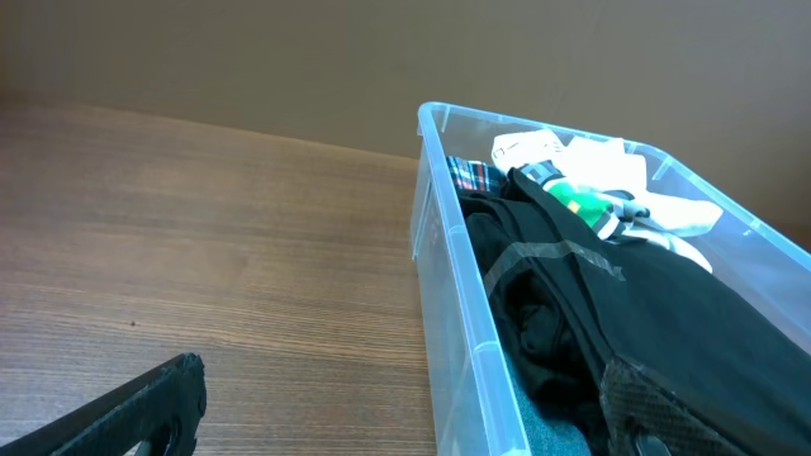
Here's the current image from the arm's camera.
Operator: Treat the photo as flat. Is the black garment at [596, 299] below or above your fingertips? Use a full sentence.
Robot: In the photo, the black garment at [596, 299] is above the fingertips.
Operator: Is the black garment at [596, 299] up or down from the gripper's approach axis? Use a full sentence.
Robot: In the gripper's own frame, the vertical direction toward the black garment at [596, 299] is down.
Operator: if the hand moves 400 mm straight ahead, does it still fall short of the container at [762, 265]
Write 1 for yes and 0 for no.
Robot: 0
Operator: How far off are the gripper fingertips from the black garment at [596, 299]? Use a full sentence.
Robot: From the fingertips, the distance to the black garment comes to 137 mm.
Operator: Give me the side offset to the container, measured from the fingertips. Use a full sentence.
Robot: Taken left-right from the claw, the container is located 274 mm to the right.
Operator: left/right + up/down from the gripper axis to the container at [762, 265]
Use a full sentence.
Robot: The in-plane displacement from the gripper axis to the container at [762, 265] amounts to 274 mm to the right and 90 mm down.
